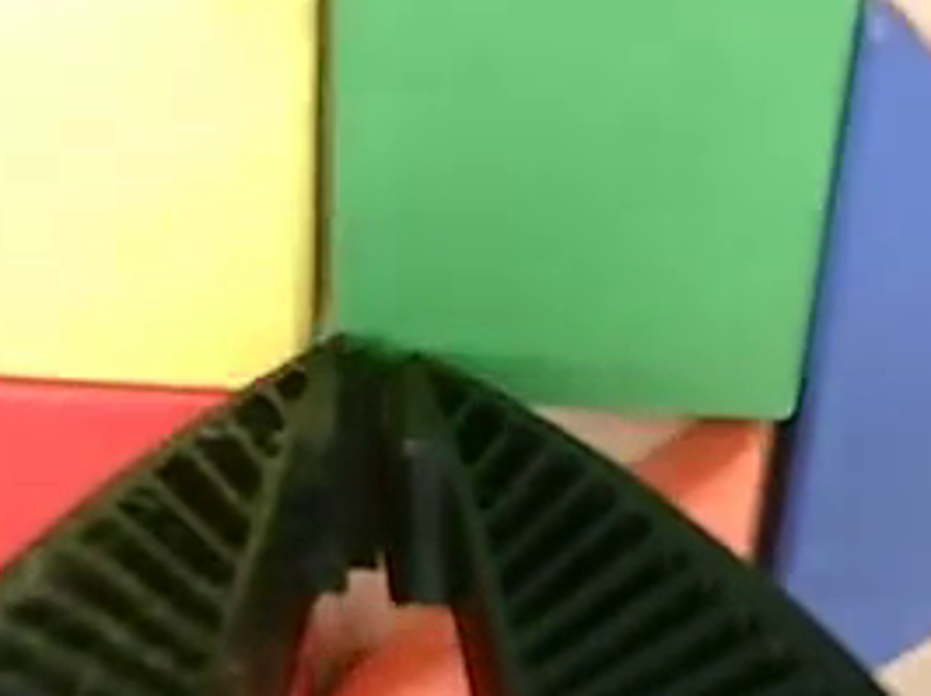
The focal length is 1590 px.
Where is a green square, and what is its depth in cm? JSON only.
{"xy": [582, 148], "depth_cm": 12.5}
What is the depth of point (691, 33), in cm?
12.0
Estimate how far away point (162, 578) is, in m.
0.103
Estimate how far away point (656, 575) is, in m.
0.106
